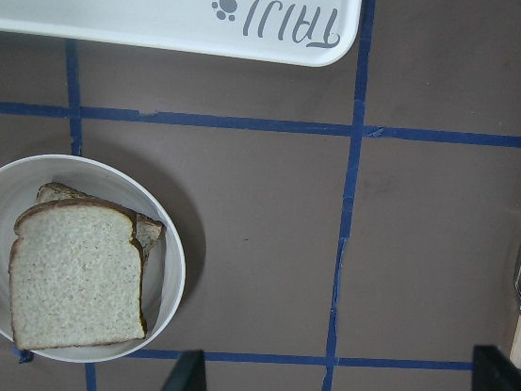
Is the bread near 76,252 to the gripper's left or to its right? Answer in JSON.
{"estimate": "left"}

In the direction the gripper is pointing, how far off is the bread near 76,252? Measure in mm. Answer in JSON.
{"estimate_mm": 204}

